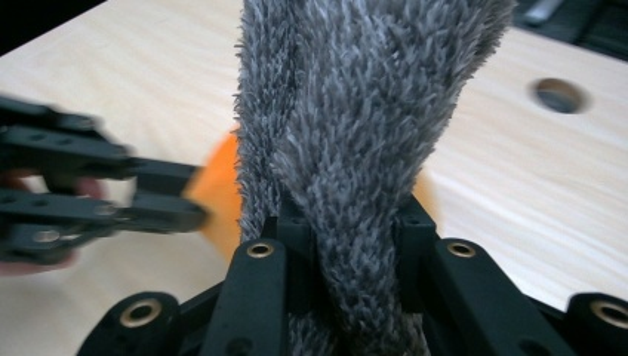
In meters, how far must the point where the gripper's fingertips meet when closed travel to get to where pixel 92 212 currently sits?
0.113

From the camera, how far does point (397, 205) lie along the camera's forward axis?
0.076 m

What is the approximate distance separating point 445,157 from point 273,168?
23.0cm

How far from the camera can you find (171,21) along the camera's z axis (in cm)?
40.7

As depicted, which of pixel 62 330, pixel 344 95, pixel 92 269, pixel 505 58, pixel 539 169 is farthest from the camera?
pixel 505 58

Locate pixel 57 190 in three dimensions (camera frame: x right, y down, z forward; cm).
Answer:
(-14.2, 0.7, 17.7)

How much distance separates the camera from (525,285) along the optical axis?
0.219 metres

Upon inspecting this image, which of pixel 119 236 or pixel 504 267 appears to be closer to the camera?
pixel 504 267

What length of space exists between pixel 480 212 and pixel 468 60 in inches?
8.32

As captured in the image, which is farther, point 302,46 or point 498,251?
point 498,251

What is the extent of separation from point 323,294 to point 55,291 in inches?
9.61

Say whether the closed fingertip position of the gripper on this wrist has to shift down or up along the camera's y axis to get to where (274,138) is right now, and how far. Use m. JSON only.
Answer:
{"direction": "up", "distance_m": 0.017}

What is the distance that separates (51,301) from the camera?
226mm

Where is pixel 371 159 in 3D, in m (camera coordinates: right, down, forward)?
(0.013, -0.004, 0.072)

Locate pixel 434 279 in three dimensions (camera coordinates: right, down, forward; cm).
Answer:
(2.6, 2.1, 6.8)

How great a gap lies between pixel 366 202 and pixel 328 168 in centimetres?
1.2

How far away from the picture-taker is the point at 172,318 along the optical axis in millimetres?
57

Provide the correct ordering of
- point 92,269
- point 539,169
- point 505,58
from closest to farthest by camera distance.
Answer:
point 92,269, point 539,169, point 505,58

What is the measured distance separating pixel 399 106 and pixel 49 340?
271 millimetres

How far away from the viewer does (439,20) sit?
63 mm

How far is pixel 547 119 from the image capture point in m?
0.298

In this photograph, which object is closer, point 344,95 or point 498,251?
point 344,95

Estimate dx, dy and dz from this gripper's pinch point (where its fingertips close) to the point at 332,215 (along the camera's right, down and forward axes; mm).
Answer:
(-4, 2, -38)

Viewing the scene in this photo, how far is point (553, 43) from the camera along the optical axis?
356 millimetres

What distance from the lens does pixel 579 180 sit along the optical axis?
26.1 cm

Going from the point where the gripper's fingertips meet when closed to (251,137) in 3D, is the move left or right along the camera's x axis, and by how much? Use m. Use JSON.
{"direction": "left", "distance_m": 0.026}
